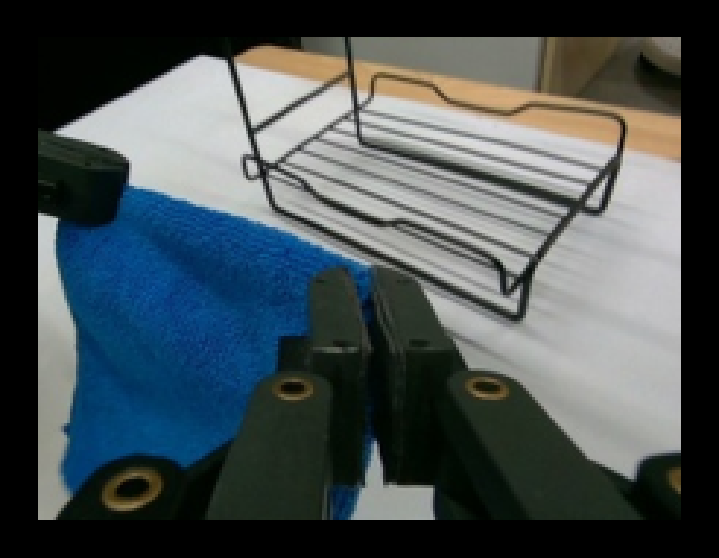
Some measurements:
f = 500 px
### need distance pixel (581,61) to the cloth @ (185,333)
Measured in 3D, the distance from pixel (581,61) to the cloth @ (185,333) is 1772 mm.

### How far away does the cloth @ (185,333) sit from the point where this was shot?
The cloth @ (185,333) sits 166 mm from the camera.

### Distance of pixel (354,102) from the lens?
The distance from the camera to pixel (354,102) is 394 mm.

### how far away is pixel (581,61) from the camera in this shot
From the viewpoint of this photo, pixel (581,61) is 1611 mm away.

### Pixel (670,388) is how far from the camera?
The camera sees pixel (670,388) at a depth of 239 mm.

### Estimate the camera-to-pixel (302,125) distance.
The range from the camera to pixel (302,125) is 466 mm.

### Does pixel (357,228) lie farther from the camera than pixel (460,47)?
No

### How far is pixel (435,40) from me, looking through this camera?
From the viewpoint of this photo, pixel (435,40) is 1566 mm away.

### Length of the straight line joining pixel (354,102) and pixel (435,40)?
The direct distance between pixel (354,102) and pixel (435,40) works out to 1339 mm.

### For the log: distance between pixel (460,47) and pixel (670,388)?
Pixel (460,47) and pixel (670,388) are 1500 mm apart.

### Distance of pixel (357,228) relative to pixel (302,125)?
The actual distance between pixel (302,125) and pixel (357,228) is close to 170 mm.

